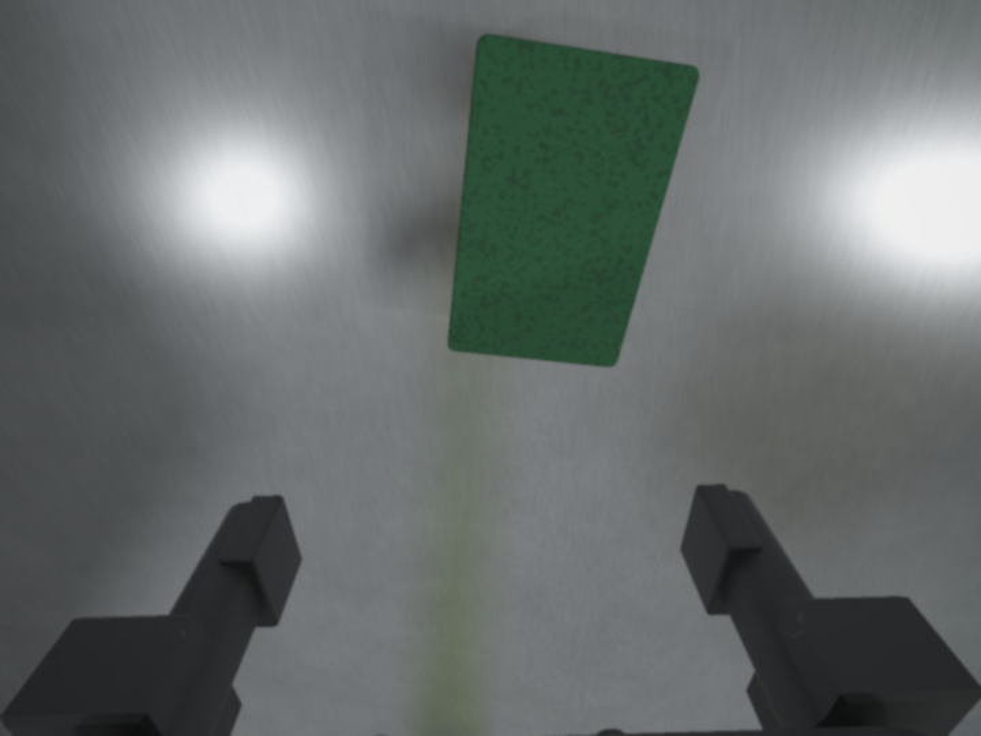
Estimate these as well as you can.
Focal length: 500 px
**Question:** Need the left-right offset of the sponge seen at column 562, row 196 wrt the fingertips. Answer in a sentence.
**Answer:** The lateral offset of the sponge seen at column 562, row 196 from the gripper fingertips is 2.6 cm to the right.

**Question:** How far sideways must you move the gripper to be aligned with pixel column 673, row 228? Answer in a sentence.
**Answer:** With respect to the gripper tips, the lateral displacement of pixel column 673, row 228 is 7.9 cm to the right.

**Question:** How far should you strafe to line up with pixel column 454, row 181? Answer in a sentence.
**Answer:** The off-center distance of pixel column 454, row 181 from the gripper centerline is 1.3 cm to the left.

